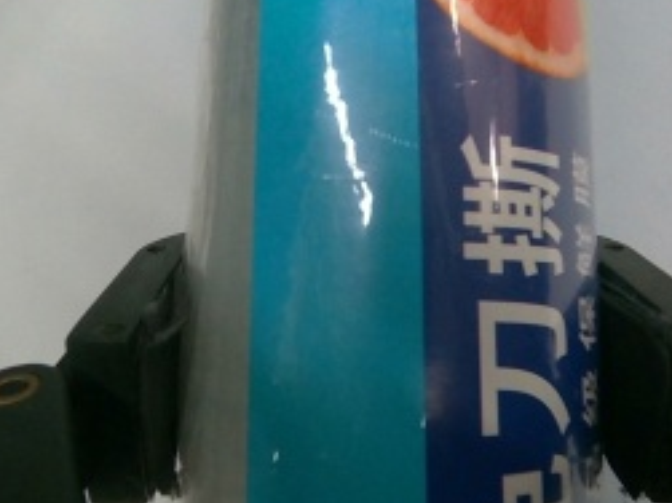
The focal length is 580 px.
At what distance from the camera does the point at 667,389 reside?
68 millimetres

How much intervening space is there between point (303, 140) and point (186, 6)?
12.4cm

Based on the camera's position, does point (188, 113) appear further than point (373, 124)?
Yes

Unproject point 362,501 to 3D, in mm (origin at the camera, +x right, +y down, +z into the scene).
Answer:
(3, 24, 56)

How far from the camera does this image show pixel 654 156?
128 millimetres

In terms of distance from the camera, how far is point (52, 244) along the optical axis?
17.2 cm

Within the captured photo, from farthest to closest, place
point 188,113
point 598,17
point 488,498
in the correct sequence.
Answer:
point 188,113 > point 598,17 > point 488,498

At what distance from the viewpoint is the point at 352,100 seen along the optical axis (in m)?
0.061

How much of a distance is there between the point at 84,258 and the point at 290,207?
0.421 feet

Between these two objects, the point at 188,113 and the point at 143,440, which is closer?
the point at 143,440

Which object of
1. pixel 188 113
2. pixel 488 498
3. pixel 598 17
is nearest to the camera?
pixel 488 498

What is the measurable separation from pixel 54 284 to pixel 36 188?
0.100 feet

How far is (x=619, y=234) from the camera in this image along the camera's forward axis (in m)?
0.129

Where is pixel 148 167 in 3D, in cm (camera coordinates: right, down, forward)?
(-5.3, -2.4, 16.4)

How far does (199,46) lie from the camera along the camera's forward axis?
0.529 ft

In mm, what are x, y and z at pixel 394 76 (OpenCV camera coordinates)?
(6, -18, 61)

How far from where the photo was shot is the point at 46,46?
176 mm

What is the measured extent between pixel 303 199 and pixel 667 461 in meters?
0.053

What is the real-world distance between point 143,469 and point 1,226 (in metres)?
0.139

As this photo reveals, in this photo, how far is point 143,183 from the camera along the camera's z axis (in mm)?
164

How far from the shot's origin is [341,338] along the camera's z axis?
0.058m
